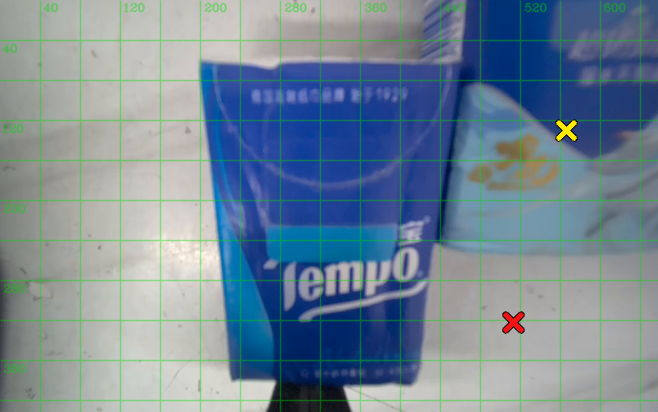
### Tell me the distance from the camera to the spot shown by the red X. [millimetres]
Approximately 102 mm.

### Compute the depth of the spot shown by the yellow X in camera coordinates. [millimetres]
Approximately 54 mm.

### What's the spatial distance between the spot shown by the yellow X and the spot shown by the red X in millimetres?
Approximately 76 mm.

